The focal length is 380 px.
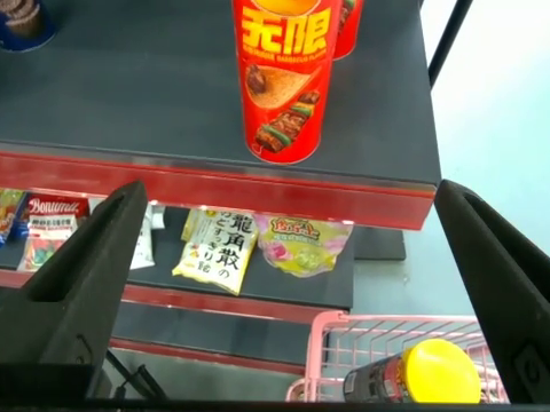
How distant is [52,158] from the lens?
32.5 centimetres

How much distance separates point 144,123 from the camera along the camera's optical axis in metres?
0.342

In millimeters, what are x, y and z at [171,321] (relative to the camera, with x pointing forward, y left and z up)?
(1043, 291, -323)

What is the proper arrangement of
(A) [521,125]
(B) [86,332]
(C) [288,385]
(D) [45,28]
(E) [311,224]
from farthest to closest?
(A) [521,125], (C) [288,385], (E) [311,224], (D) [45,28], (B) [86,332]

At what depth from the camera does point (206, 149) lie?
1.061 ft

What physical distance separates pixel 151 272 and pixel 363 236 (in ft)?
2.510

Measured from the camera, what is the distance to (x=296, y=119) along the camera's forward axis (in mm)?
261

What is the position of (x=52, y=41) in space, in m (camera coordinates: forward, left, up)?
(0.408, 0.247, 0.182)

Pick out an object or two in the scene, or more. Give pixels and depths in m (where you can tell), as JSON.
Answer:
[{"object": "yellow-lidded can", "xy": [433, 372], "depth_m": 0.346}, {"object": "cart", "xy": [354, 342]}]

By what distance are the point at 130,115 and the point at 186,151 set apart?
0.075 meters

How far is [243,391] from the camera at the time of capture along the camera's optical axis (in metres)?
1.049

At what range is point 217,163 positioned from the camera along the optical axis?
1.038 feet

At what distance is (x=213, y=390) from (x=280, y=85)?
1.028m

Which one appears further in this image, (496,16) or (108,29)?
(496,16)

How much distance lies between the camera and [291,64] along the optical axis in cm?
21.5

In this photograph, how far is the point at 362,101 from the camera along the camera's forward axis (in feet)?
1.136

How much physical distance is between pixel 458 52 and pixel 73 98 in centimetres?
190.5

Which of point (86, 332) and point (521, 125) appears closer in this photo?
point (86, 332)
